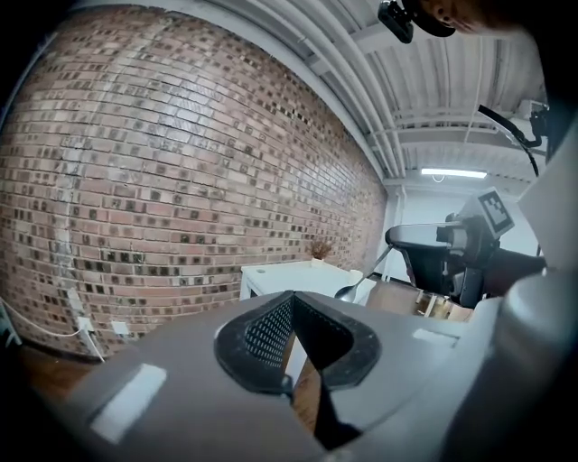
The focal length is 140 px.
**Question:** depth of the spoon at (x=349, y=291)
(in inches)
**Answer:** 6.0 inches

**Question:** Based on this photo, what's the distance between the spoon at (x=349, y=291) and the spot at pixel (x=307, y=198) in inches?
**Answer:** 40.5 inches

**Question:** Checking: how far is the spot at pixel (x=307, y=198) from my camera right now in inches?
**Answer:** 44.2 inches

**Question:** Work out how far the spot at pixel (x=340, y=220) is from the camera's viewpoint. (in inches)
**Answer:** 61.6 inches

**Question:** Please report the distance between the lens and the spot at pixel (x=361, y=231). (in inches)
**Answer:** 84.6 inches

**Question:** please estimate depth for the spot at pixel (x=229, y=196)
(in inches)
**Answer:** 27.8 inches

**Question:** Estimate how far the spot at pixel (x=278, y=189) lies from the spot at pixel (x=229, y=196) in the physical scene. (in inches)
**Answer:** 13.4 inches

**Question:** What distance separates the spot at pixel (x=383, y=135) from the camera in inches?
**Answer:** 58.1 inches

